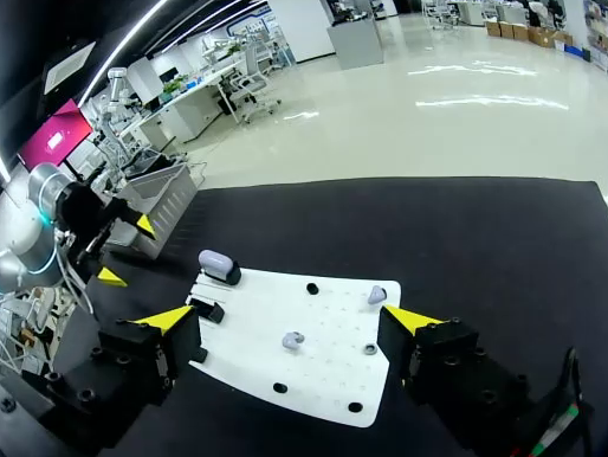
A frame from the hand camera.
**Question:** Work out how far the spot at column 228, row 42 is from the camera's viewpoint. I need it in inches.
**Answer:** 137.1 inches.

**Question:** How much more depth does the spot at column 125, row 71 have than the spot at column 251, row 285, in inches?
**Answer:** 56.5 inches.

**Question:** Which is more close to camera, the spot at column 500, row 210 or the spot at column 173, row 345?
**Answer:** The spot at column 173, row 345.

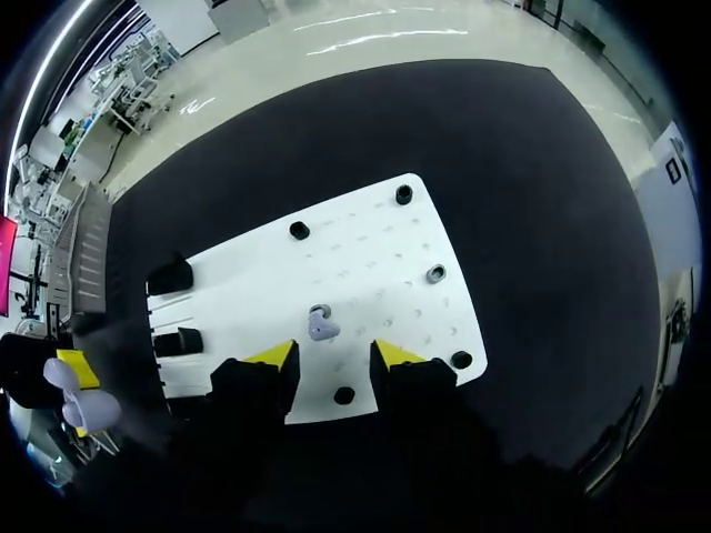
**Question:** Work out how far the spot at column 499, row 368 is from the camera's viewpoint. I need it in inches.
**Answer:** 5.1 inches.

**Question:** How much more depth does the spot at column 166, row 292 have than the spot at column 381, row 344, in inches?
**Answer:** 2.0 inches.

**Question:** Which is more close to camera, the spot at column 412, row 311 or the spot at column 331, row 220?
**Answer:** The spot at column 412, row 311.

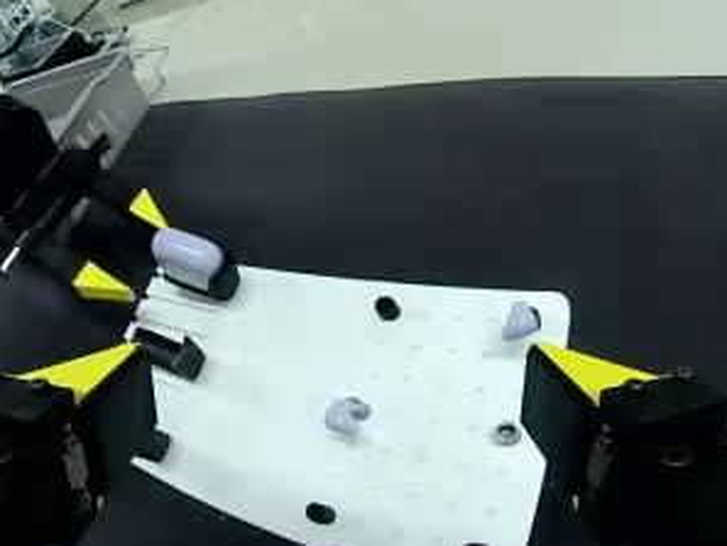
**Question:** Work out how far the spot at column 238, row 62 is from the camera's viewpoint. I need it in inches.
**Answer:** 82.2 inches.

**Question:** How much more depth does the spot at column 385, row 253 have than the spot at column 405, row 419, in inches?
**Answer:** 2.6 inches.

**Question:** Which is more close to camera, the spot at column 206, row 378 or the spot at column 233, row 15?
**Answer:** The spot at column 206, row 378.

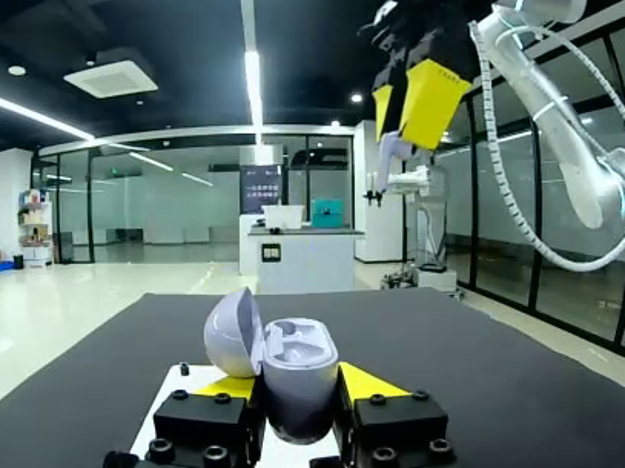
**Question:** Work out how far the spot at column 109, row 160 is from the camera's viewpoint. I need it in inches.
**Answer:** 187.6 inches.

**Question:** How much more depth does the spot at column 149, row 166 have than the spot at column 284, row 290, in inches?
**Answer:** 89.8 inches.

**Question:** Which is more close to camera, the spot at column 330, row 458 or the spot at column 205, row 32?
**Answer:** The spot at column 330, row 458.

